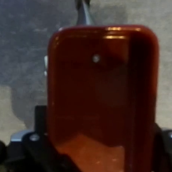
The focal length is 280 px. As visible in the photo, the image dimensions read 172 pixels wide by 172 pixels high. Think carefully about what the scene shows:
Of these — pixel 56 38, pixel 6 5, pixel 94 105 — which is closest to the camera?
pixel 56 38

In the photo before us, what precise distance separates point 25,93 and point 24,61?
0.074ft

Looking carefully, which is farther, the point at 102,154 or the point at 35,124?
the point at 102,154

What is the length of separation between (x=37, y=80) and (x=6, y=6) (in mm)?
55

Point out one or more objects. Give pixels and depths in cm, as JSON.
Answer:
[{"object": "red trolley", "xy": [101, 99], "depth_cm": 15.6}]

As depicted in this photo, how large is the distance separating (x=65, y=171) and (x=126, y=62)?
3.01 inches

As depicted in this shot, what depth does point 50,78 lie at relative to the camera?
13.9 centimetres

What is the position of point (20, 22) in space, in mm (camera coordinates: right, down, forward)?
(-46, -44, 188)

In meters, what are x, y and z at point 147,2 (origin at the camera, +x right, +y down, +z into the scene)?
(0.042, -0.058, 0.206)

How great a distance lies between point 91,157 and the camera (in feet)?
0.536

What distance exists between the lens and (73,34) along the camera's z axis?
138 millimetres

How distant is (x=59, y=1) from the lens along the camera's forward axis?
0.193 meters

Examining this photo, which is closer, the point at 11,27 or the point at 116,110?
the point at 116,110

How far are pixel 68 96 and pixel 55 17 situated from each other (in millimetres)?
68

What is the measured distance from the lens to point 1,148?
4.36 inches

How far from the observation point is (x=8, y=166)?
4.38 inches

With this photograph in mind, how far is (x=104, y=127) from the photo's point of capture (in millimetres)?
160

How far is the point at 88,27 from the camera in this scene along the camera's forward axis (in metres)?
0.136
